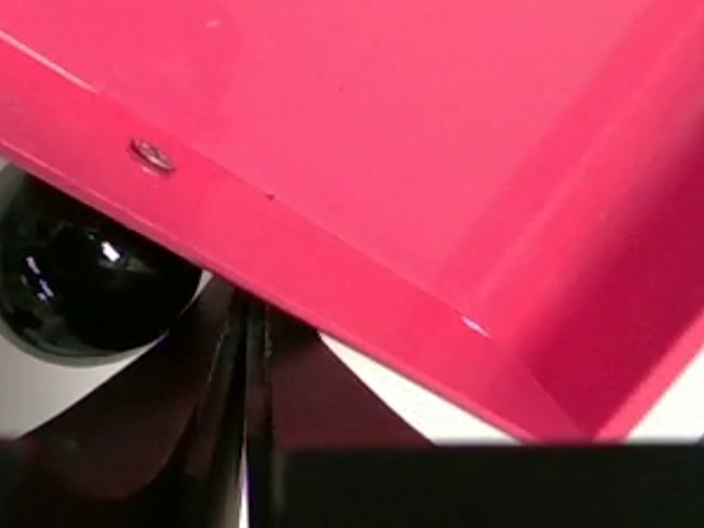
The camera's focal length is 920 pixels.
Q1. Please report the distance between the lens and the surface at (665, 367). I need it in inches. A rough figure will do. Number only.
A1. 6

Q2. depth of the surface at (505, 414)
I need it in inches. A rough figure will do. Number only.
A2. 5

Q3. what depth is the surface at (346, 22) at
I need it in inches. A rough figure will do. Number only.
A3. 5

Q4. From the camera, how far is the surface at (195, 73) (inches)? A rough figure will do. Number only.
A4. 5

Q5. Calculate the distance from the surface at (665, 367) to the surface at (505, 414). I need it in inches. A rough figure will do. Number only.
A5. 1

Q6. If I drew a straight line from the surface at (346, 22) to the surface at (322, 163), how long would it be (inches)? A rough figure will do. Number only.
A6. 1

Q7. Give the 3D distance separating the surface at (425, 238) and the surface at (296, 153). I need it in inches. A rough figure will do. Number only.
A7. 1

